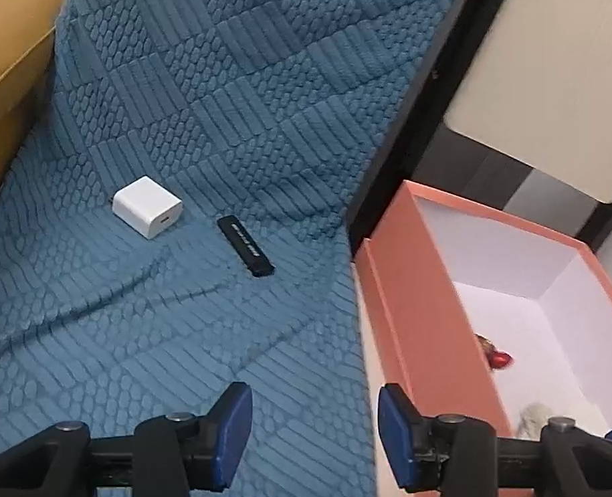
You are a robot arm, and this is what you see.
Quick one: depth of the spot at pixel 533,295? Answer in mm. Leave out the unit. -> 684
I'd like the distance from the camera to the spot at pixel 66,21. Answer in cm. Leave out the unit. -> 42.4
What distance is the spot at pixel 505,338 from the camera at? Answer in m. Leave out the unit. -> 0.596
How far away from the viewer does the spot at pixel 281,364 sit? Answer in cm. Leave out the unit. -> 45.9
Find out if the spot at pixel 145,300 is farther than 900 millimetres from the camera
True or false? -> False.
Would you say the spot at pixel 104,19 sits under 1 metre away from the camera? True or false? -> True.
